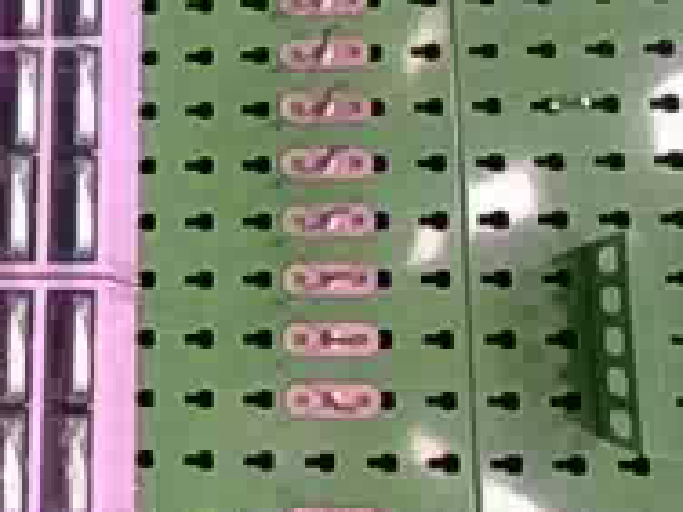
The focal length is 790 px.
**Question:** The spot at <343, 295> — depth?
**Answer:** about 67.7 cm

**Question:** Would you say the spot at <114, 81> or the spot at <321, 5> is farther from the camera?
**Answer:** the spot at <321, 5>

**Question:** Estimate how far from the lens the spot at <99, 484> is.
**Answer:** about 50.4 cm

